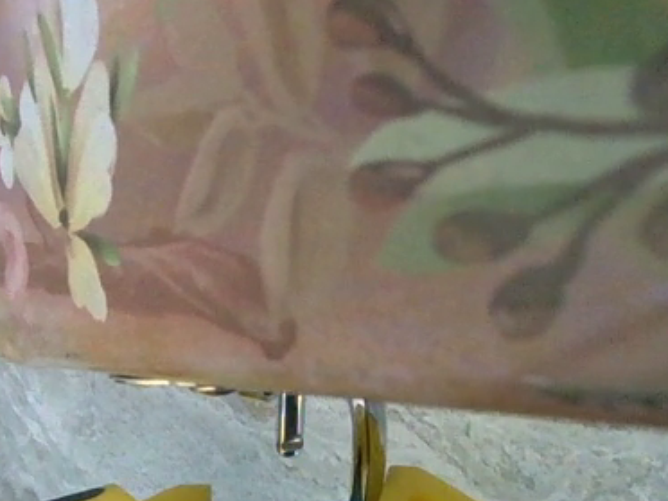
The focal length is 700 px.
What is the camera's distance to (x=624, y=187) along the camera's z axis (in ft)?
0.13

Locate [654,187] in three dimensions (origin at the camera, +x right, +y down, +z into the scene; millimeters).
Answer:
(17, -3, 38)

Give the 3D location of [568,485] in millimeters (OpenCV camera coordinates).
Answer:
(43, 43, 132)

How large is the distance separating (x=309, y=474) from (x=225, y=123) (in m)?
0.15

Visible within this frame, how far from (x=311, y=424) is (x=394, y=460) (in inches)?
1.12

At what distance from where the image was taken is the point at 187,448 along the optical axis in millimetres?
238

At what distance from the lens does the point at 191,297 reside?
59 millimetres

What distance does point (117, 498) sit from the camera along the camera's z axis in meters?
0.15

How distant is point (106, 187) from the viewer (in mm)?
62

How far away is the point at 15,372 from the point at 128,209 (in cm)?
35.7

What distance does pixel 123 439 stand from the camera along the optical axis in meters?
0.28

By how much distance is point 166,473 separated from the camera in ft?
0.84

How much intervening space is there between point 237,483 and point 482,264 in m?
0.19

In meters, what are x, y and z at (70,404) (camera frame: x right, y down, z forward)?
(-0.122, 0.072, 0.316)

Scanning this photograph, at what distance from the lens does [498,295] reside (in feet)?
0.14

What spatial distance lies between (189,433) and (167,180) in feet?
0.64

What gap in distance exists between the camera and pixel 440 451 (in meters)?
0.15
